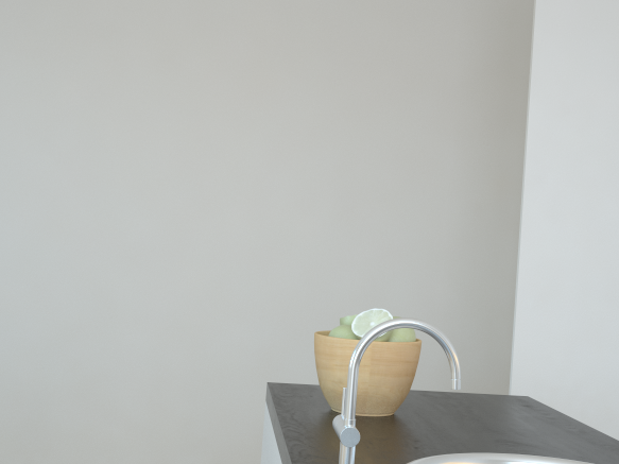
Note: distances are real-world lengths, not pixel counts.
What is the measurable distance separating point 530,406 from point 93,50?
296 centimetres

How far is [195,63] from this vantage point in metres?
4.32

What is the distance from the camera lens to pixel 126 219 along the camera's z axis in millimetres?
4285

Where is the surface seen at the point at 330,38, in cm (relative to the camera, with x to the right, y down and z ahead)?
(10, -91, 438)

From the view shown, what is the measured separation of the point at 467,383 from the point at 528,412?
2.54 m

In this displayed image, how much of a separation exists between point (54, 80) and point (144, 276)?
967mm

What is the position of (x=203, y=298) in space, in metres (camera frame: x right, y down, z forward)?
(-0.48, 0.30, 4.31)

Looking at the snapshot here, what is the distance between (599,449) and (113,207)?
309 centimetres

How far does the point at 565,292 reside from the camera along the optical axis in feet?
10.0

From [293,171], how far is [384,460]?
3.06 meters

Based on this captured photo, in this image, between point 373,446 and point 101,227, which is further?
point 101,227

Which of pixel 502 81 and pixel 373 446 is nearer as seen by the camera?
pixel 373 446

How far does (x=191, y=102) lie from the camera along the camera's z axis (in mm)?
4318

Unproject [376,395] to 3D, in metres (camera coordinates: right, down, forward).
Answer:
(0.12, 0.30, 1.71)

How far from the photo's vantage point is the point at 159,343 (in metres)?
4.29

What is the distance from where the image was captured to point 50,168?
14.0 feet

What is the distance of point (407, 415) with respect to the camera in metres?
1.77

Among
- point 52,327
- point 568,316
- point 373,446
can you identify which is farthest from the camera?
point 52,327

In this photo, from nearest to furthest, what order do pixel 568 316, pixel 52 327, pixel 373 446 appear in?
pixel 373 446 → pixel 568 316 → pixel 52 327

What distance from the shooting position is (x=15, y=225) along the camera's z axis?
4.24 metres

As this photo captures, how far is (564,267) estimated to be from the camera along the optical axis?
306cm

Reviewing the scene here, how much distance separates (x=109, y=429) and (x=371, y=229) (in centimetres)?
147
